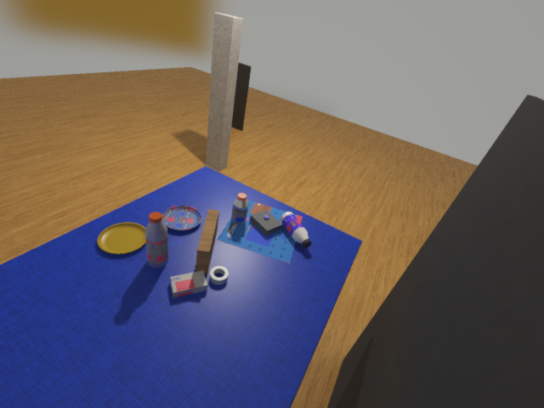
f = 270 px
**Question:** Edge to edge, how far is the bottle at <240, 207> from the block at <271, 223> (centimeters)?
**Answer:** 1.5

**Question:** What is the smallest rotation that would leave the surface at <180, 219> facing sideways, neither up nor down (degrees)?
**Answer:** 90

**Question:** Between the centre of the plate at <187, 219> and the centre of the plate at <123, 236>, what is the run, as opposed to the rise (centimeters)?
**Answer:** 18.6

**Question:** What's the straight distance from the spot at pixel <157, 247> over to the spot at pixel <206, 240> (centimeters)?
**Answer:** 12.5

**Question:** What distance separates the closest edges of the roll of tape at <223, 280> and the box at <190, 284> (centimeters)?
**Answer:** 1.5

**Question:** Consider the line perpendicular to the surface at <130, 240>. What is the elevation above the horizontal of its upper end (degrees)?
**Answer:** 90

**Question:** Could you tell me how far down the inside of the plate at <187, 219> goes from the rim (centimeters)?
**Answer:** 1.1

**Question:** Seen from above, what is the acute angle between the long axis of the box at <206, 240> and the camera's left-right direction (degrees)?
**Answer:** 89

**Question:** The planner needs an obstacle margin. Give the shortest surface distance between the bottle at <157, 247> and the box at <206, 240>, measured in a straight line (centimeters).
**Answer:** 8.4

